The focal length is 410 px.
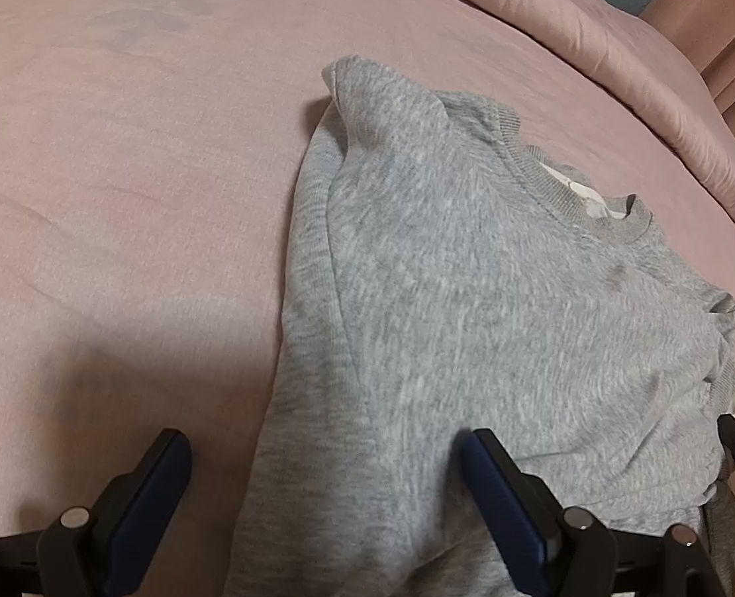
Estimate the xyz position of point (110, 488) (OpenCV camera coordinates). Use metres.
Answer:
(-0.056, 0.041, 0.069)

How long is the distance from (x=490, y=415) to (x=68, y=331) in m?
0.131

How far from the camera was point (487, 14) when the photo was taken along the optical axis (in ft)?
1.198

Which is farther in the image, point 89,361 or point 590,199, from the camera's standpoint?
point 590,199

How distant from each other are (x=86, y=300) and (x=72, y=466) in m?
0.051

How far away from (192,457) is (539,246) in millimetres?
160

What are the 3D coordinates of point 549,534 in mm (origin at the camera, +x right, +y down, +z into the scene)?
(37, 45, 65)

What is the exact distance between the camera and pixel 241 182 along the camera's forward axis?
14.4cm

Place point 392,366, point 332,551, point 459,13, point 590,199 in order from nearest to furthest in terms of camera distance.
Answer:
point 332,551, point 392,366, point 590,199, point 459,13

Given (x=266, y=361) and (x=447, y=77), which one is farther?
(x=447, y=77)

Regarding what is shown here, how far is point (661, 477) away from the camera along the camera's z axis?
5.26 inches

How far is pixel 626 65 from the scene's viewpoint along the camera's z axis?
35.3 centimetres

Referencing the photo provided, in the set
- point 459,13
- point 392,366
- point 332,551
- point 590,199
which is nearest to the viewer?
point 332,551

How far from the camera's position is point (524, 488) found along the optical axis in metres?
0.080

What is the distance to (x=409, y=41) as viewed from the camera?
0.825 ft

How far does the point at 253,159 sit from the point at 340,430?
0.111 metres

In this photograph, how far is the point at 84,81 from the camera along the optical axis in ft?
0.468

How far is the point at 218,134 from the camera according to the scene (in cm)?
15.1

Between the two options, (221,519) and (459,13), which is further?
(459,13)

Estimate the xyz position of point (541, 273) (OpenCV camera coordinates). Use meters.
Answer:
(0.070, -0.011, 0.153)

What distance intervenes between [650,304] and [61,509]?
0.253 m

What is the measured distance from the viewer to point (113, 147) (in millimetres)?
132

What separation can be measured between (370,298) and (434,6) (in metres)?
0.356
